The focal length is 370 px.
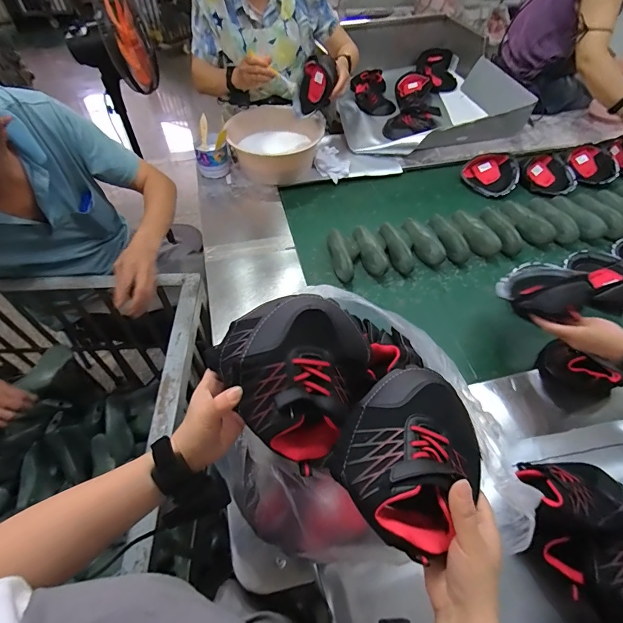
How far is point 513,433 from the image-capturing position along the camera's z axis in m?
0.722

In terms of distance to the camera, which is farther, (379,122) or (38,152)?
(379,122)

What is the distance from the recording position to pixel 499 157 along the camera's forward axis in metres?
1.236

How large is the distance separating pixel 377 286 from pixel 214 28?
3.222ft

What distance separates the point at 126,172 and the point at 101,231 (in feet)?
0.583

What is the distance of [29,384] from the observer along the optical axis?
79.3 cm

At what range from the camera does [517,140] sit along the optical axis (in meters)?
1.406

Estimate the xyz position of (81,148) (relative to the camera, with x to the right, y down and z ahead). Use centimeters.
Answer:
(-49.4, -35.0, 78.7)

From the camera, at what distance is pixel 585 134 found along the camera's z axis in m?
1.444

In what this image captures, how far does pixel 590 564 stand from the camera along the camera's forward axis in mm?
508

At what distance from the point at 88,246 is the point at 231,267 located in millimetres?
360

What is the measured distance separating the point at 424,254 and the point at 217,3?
96.9 centimetres

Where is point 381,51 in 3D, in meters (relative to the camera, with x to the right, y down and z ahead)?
(0.331, -1.222, 1.724)

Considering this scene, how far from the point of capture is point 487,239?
1019mm

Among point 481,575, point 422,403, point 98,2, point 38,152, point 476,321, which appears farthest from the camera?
point 98,2

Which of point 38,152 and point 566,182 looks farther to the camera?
point 566,182

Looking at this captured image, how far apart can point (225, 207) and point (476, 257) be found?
0.768m

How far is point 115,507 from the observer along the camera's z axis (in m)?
0.373

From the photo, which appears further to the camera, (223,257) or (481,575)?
(223,257)

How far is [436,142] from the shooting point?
135.8 centimetres

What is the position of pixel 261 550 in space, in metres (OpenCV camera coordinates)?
(-0.079, 0.375, 0.577)

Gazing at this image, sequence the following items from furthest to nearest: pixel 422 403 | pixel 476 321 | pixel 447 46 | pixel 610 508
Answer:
pixel 447 46 → pixel 476 321 → pixel 610 508 → pixel 422 403

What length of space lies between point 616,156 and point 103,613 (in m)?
1.792
